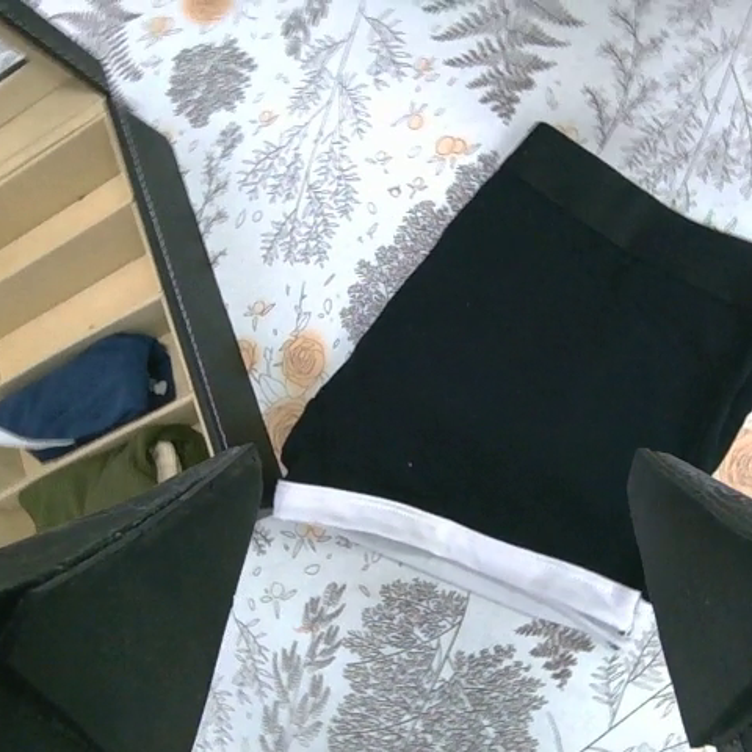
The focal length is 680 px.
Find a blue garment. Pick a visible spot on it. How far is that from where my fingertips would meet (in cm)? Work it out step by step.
Where the fingertips would meet: at (439, 468), depth ≈ 14.9 cm
Blue garment: at (112, 384), depth ≈ 35.1 cm
Forward = object depth − fingertip depth = 35.1 − 14.9 = 20.2 cm
Right of the fingertips ≈ -17.5 cm
Down from the fingertips ≈ -1.8 cm
Total distance = √(forward² + right² + down²) = √(20.2² + (-17.5)² + (-1.8)²) = 26.8 cm
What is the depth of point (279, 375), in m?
0.380
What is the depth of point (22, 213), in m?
0.411
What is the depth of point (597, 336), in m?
0.324
